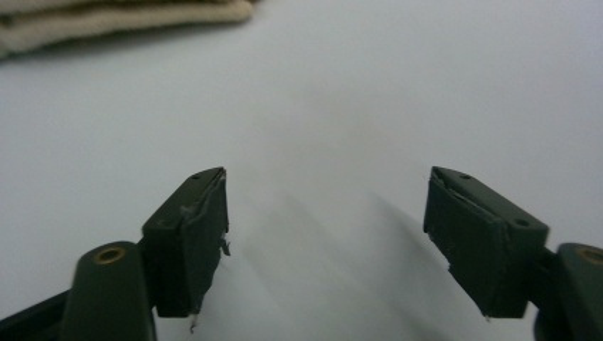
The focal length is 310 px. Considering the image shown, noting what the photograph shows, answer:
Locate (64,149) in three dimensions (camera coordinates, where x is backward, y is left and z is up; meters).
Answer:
(-0.142, 0.110, 0.009)

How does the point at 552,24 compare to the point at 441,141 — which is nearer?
the point at 441,141

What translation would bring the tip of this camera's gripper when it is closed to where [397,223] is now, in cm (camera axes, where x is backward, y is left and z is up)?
(-0.5, -2.8, -1.4)

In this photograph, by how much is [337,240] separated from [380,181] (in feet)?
0.103

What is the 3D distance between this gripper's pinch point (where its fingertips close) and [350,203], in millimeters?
16

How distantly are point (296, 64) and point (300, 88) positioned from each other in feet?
0.060

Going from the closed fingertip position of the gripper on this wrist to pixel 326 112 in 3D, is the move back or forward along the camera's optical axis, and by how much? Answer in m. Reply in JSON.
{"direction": "forward", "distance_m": 0.035}

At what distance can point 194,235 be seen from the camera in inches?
2.79

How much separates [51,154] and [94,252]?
10.6cm

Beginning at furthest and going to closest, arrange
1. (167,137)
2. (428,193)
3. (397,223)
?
(167,137) > (397,223) > (428,193)

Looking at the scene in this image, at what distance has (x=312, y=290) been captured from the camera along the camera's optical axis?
0.106m

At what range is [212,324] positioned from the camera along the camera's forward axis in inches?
4.02

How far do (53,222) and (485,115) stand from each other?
0.193m

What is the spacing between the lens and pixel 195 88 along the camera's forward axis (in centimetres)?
15.9

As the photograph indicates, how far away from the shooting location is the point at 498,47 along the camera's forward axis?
16.8 cm

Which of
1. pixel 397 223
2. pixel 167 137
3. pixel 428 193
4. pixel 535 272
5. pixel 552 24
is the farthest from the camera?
pixel 552 24

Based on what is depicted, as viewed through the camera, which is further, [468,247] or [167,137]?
[167,137]

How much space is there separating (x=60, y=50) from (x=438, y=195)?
21.6cm

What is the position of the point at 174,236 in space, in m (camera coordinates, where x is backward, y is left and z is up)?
(-0.065, 0.027, -0.014)

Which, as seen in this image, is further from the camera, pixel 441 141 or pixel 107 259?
pixel 441 141

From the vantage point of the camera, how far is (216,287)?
0.355 ft

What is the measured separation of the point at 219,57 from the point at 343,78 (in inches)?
2.76

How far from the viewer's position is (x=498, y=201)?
0.074 m

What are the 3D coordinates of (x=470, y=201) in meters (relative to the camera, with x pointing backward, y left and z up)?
(-0.077, -0.042, -0.008)

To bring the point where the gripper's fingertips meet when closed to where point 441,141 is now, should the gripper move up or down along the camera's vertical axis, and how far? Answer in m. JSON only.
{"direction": "up", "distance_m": 0.019}

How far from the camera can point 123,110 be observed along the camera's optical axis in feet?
0.504

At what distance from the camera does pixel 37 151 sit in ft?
0.468
